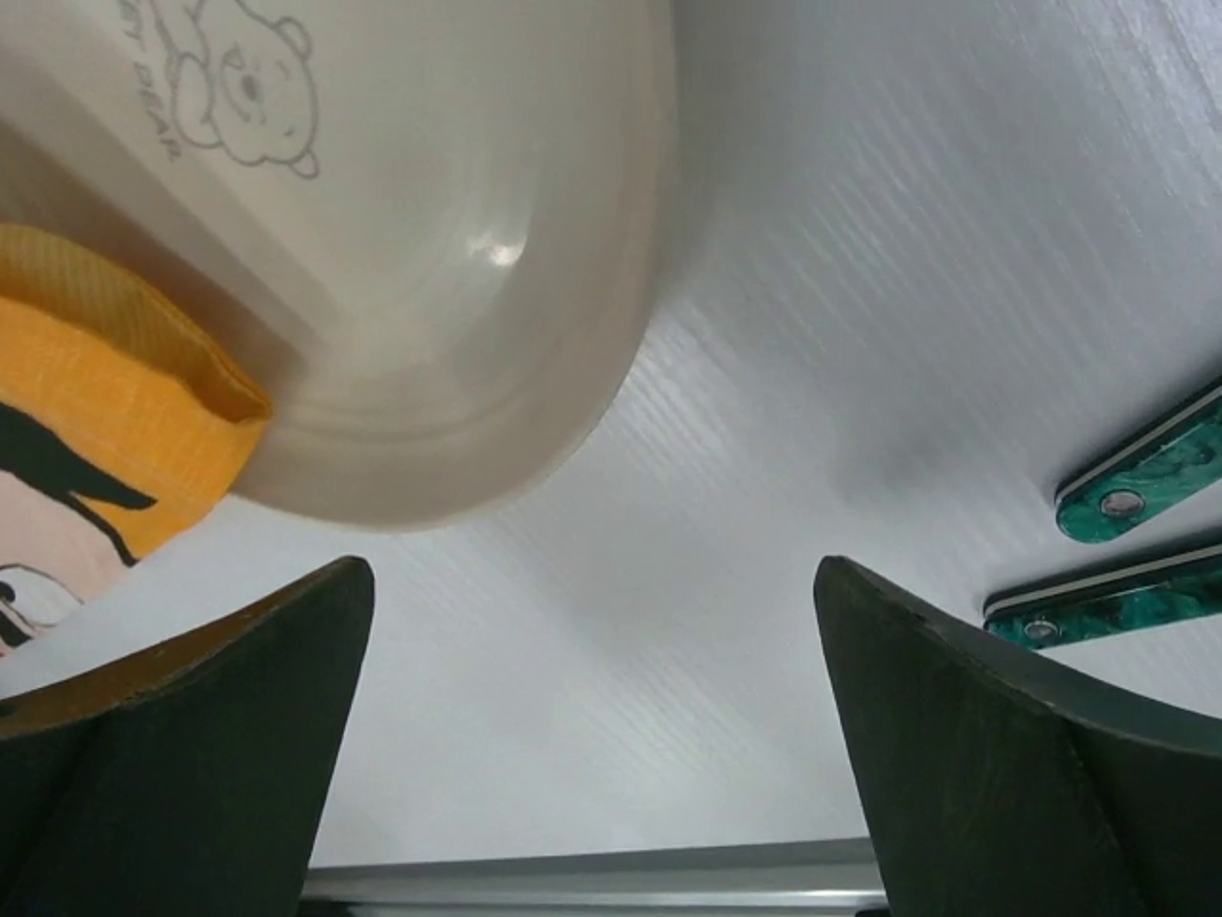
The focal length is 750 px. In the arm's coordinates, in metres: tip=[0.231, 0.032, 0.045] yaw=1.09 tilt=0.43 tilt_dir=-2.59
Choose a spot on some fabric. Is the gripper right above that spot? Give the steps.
Fabric: at (134, 421)
Spot straight below the gripper: (649, 464)
Gap right in the image ≈ -0.128 m
Gap up in the image ≈ -0.001 m
Image right, in the arm's axes = (cos(yaw), sin(yaw)) = (cos(1.09), sin(1.09)) = (0.462, 0.887)
Image up, in the arm's axes = (-sin(yaw), cos(yaw)) = (-0.887, 0.462)
Move = gap right × image right + gap up × image up = -0.128 × (0.462, 0.887) + (-0.001) × (-0.887, 0.462) = (-0.058, -0.114) m
Goal = tip + move = (0.231, 0.032) + (-0.058, -0.114) = (0.173, -0.082) m
Distance to move = √((-0.058)² + (-0.114)²) = 0.128 m
Lined up (within 0.02 m)? 0.128 ≥ 0.02, so no
